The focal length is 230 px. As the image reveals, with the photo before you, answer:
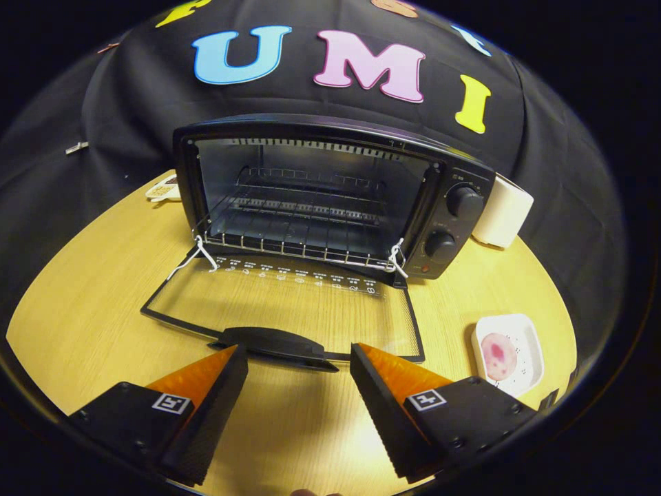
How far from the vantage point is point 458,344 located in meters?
0.220

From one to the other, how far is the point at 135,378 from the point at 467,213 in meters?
0.405

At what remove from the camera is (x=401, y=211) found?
0.879 feet

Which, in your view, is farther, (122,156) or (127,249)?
(122,156)

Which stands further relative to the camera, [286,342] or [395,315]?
[395,315]

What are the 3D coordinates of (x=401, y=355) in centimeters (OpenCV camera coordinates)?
(7.9, 12.7, 20.4)

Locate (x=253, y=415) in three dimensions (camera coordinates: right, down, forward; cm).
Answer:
(-6.0, 16.6, 13.4)

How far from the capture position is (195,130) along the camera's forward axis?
16.5cm

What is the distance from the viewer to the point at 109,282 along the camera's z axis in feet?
0.676

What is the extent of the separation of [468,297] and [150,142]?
0.988 meters

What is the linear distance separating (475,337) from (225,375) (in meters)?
0.277

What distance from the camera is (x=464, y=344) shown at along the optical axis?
0.220 meters

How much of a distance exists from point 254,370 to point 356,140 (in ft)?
0.839

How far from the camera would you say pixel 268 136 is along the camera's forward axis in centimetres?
17.8

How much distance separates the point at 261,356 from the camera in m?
0.178

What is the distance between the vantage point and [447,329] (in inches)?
9.34

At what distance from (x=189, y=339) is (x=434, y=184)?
1.021 feet

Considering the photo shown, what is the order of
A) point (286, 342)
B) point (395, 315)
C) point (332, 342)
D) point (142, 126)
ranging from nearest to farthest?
point (286, 342)
point (332, 342)
point (395, 315)
point (142, 126)

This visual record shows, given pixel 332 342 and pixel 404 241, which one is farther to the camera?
pixel 404 241

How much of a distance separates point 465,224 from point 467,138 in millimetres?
739

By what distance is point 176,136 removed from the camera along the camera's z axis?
0.540ft

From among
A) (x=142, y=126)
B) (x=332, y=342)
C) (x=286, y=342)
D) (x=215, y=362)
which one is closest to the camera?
(x=215, y=362)

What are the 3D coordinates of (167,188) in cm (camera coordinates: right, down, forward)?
(-36.9, -16.6, 40.6)
